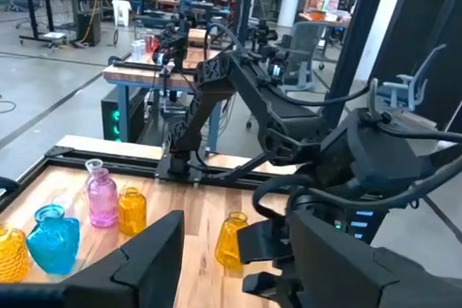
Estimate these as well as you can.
Q: Which way should the wrist camera pan, right or left, to bring the amber vase seen at x=2, y=250 to the middle of the image?
A: left
Q: Suppose the amber vase seen at x=2, y=250 gets nudged to the left in the picture; would it end up more centred?
A: no
